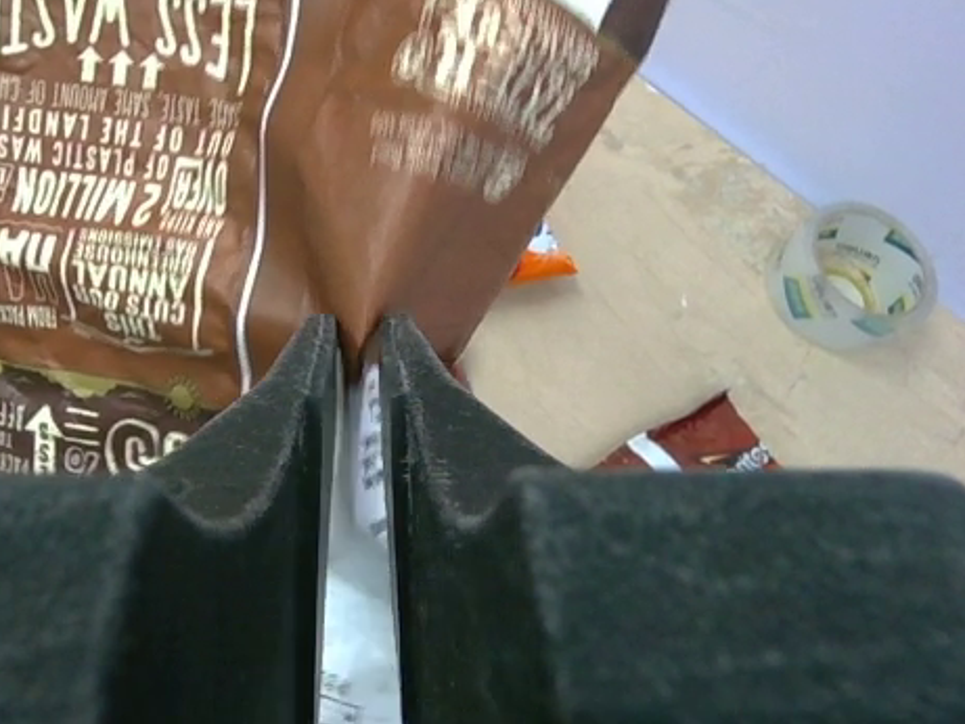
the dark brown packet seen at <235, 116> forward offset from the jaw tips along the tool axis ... 4.7 centimeters.
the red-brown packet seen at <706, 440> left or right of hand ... Right.
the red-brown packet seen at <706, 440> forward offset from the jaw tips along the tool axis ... 13.7 centimeters.
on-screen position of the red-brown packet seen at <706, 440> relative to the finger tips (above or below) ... Below.
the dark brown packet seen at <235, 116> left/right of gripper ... Left.
